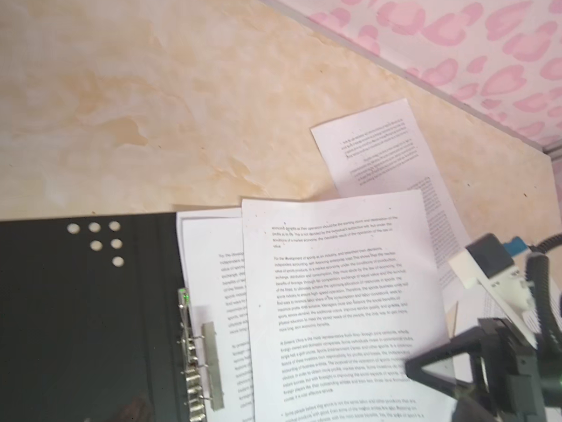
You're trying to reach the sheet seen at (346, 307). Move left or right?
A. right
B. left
A. right

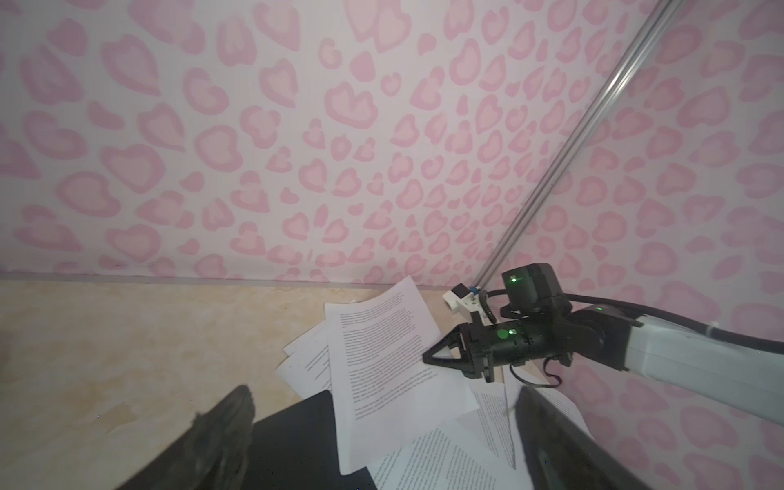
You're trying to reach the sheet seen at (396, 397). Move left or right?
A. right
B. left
A. right

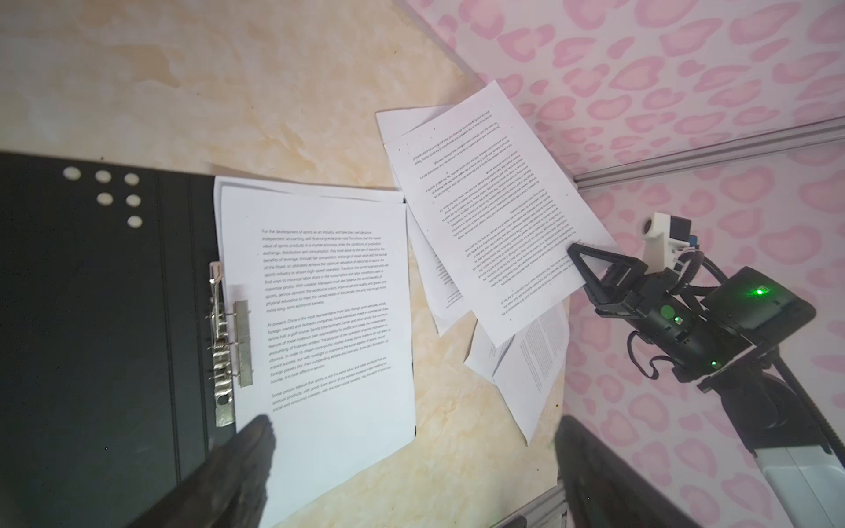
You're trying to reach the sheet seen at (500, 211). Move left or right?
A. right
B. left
A. right

